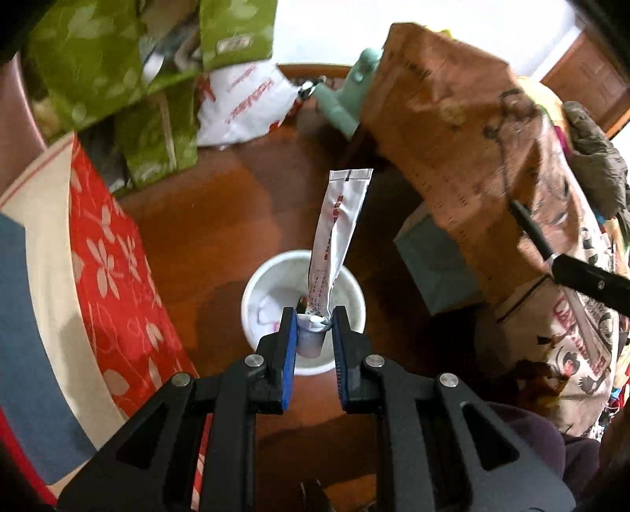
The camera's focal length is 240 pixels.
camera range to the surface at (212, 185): 56.5 cm.
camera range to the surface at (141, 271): 36.7 cm.
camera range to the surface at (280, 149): 66.4 cm.
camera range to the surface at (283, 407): 6.7 cm.
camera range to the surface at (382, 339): 54.0 cm.
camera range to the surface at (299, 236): 58.0 cm.
